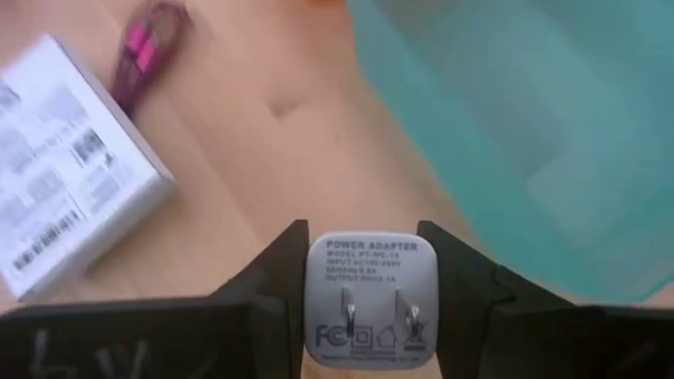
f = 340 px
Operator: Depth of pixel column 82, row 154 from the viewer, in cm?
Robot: 16.8 cm
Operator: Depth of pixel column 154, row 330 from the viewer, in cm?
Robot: 3.5 cm
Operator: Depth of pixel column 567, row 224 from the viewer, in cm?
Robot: 19.6 cm
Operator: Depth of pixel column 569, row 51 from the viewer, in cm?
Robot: 22.6 cm
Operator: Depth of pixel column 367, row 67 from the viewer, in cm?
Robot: 21.9 cm
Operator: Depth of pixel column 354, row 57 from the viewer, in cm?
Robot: 22.0 cm
